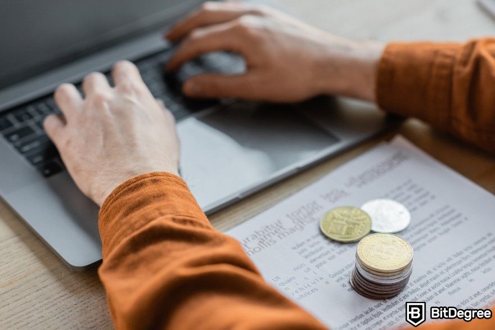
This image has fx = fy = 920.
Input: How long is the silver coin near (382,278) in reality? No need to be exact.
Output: 0.03 metres
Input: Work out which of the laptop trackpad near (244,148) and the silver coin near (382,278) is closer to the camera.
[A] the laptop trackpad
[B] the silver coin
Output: B
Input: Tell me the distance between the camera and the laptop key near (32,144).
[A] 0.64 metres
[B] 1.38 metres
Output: A
